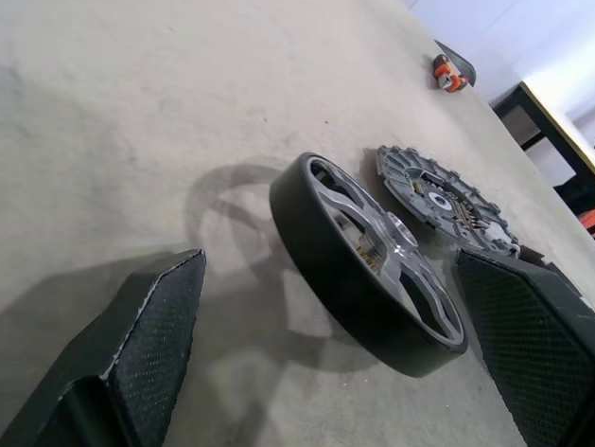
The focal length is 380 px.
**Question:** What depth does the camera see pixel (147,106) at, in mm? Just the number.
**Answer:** 126

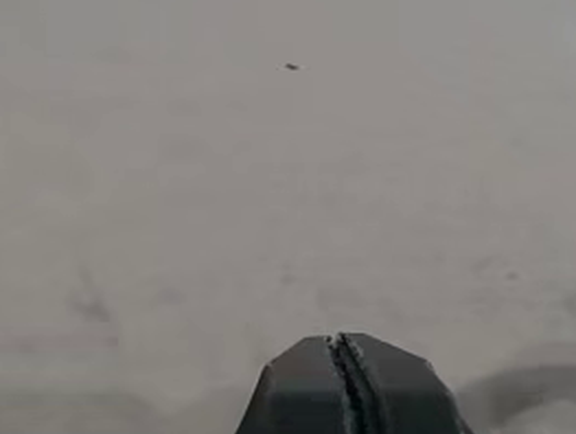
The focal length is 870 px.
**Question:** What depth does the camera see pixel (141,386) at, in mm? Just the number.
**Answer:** 127

